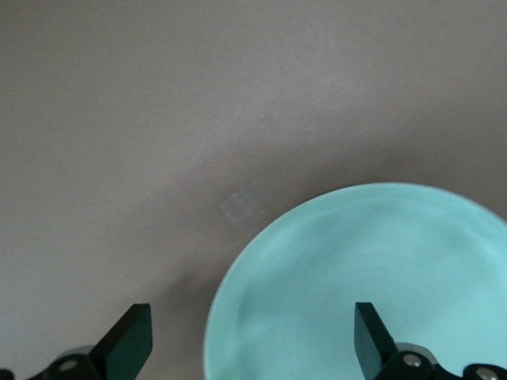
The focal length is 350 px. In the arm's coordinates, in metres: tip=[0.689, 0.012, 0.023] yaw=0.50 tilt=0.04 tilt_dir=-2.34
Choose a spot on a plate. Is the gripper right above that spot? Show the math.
Plate: pixel (456, 285)
Where the gripper would land: (256, 293)
Offset right in the picture ≈ 0.108 m
Offset up in the picture ≈ 0.000 m
Picture right, in the arm's axes = (cos(yaw), sin(yaw)) = (cos(0.50), sin(0.50)) = (0.878, 0.479)
Picture up, in the arm's axes = (-sin(yaw), cos(yaw)) = (-0.479, 0.878)
Move = offset right × picture right + offset up × picture up = 0.108 × (0.878, 0.479) + 0.000 × (-0.479, 0.878) = (0.095, 0.052) m
Target = tip + move = (0.689, 0.012) + (0.095, 0.052) = (0.784, 0.064) m
Length of the move = √(0.095² + 0.052²) = 0.108 m
Lined up (within 0.02 m)? 0.108 ≥ 0.02, so no
